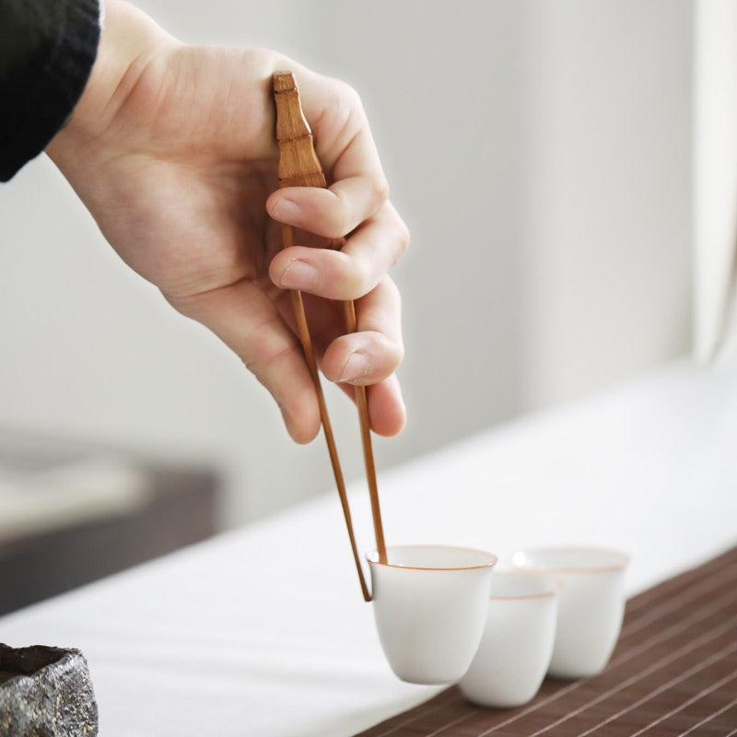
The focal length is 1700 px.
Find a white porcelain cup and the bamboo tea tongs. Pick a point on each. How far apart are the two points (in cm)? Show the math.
White porcelain cup: pixel (431, 608), depth: about 54.1 cm
Bamboo tea tongs: pixel (310, 175), depth: about 56.3 cm
Difference across the image: about 14.6 cm
Depth difference = 56.3 - 54.1 = 2.2 cm
Total distance = sqrt(difference across the image^2 + depth difference^2) = sqrt(14.6^2 + 2.2^2) = 14.8 cm
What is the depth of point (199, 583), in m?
0.73
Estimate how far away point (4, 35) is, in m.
0.52
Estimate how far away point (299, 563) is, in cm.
76.3
